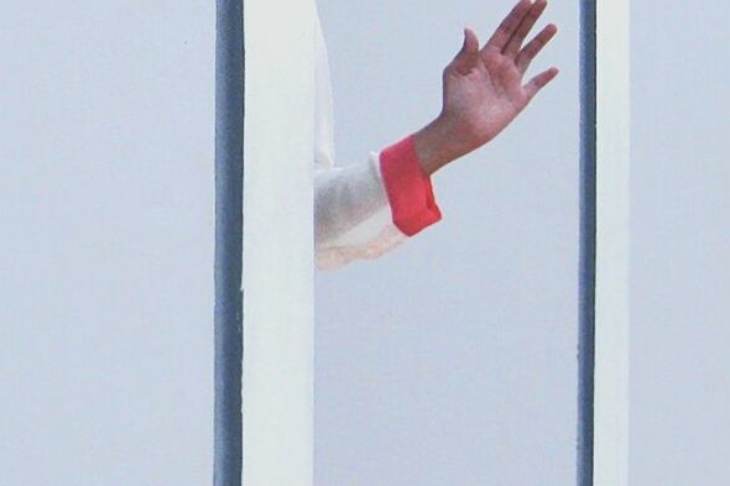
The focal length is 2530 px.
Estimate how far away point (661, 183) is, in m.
3.820
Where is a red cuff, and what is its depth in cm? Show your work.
Position in the image: (407, 188)
Edges: (395, 144), (420, 229)
Span in the image = sqrt((420 - 395)^2 + (229 - 144)^2) = 89 px
True span: about 10.5 cm
Distance from the camera = focal length * true span / span in the image = 2530 * 10.5 / 89 = 298.5 cm
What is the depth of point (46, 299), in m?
2.391
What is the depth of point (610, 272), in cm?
358.9
